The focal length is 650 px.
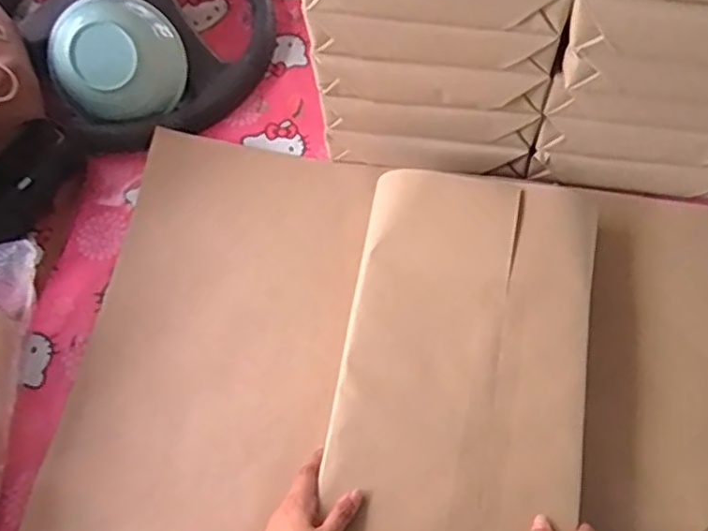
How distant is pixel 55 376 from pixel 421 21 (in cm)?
55.1

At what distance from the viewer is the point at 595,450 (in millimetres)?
680

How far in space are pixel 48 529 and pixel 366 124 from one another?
1.851 ft

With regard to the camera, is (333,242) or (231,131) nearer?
(333,242)

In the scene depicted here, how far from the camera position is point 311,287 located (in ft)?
2.562

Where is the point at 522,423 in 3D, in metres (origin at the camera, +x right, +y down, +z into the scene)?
(0.171, 0.161, 0.638)

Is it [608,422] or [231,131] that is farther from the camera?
[231,131]

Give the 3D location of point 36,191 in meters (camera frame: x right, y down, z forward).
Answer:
(-0.370, -0.085, 0.805)

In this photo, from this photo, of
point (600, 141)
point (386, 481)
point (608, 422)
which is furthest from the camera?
point (600, 141)

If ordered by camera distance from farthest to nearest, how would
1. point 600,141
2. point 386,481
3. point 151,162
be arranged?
1. point 151,162
2. point 600,141
3. point 386,481

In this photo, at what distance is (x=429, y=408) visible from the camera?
2.125ft

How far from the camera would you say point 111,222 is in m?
0.844

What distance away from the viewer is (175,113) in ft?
2.902

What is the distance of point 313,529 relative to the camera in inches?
23.05

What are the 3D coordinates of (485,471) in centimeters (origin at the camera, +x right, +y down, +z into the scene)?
(12.9, 20.2, 61.5)

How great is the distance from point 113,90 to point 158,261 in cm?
21.7

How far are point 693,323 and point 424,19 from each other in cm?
45.4

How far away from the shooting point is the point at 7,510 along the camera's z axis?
677 mm

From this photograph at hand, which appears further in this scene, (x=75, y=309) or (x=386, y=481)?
(x=75, y=309)

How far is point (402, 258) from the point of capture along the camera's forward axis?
0.725 meters

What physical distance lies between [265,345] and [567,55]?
44.8 centimetres

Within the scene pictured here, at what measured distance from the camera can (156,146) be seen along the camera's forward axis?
0.872 metres

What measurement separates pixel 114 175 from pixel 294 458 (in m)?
0.433
